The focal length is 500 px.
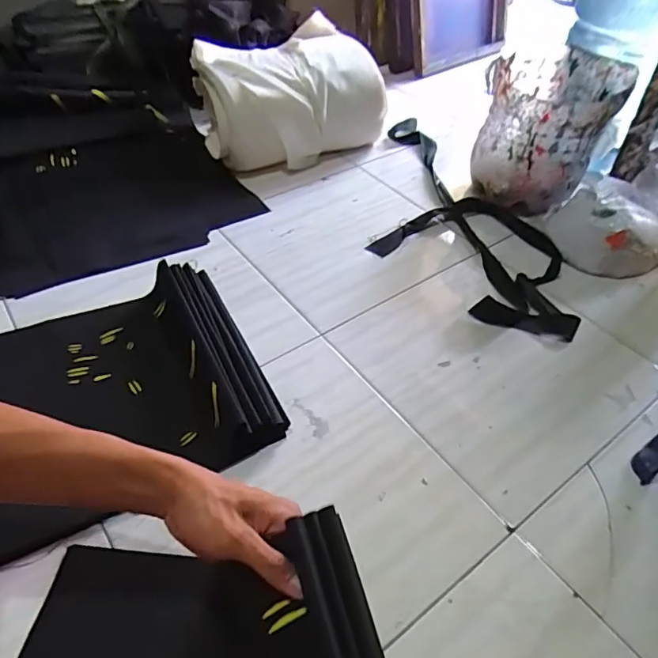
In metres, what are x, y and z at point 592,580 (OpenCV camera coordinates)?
(0.292, 0.279, 0.553)

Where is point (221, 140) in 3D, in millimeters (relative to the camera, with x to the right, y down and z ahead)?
(-224, -394, 1041)

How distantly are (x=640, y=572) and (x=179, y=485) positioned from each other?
20.62 inches

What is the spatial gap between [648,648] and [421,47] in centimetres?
132.4

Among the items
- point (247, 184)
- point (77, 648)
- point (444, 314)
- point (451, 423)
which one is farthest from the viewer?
point (247, 184)

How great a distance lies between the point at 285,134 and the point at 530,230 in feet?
1.74

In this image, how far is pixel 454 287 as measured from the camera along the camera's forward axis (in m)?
0.86

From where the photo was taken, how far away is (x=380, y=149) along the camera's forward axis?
116.5 cm

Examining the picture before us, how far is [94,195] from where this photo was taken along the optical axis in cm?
100.2

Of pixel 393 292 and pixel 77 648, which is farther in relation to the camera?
pixel 393 292

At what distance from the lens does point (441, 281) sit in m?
0.88

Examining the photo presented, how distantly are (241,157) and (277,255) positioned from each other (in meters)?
0.30

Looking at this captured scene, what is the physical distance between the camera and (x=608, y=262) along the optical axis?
0.87 metres

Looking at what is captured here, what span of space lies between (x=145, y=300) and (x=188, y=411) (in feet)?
0.74

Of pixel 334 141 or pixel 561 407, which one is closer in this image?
pixel 561 407

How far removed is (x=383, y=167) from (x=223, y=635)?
3.148 feet

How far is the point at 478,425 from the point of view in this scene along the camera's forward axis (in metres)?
0.70

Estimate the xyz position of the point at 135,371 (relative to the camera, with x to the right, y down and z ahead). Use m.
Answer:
(-0.280, 0.061, 0.722)

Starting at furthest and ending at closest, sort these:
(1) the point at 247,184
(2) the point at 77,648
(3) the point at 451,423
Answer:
(1) the point at 247,184 > (3) the point at 451,423 > (2) the point at 77,648

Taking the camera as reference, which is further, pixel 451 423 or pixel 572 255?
pixel 572 255

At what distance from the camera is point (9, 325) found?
2.592 ft

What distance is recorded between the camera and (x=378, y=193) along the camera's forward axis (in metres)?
1.06

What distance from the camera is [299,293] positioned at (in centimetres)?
85.2
